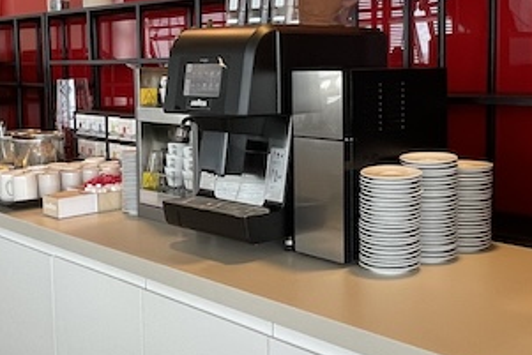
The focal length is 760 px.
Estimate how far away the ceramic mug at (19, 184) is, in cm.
236.1
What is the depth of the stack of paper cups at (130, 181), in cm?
226.0
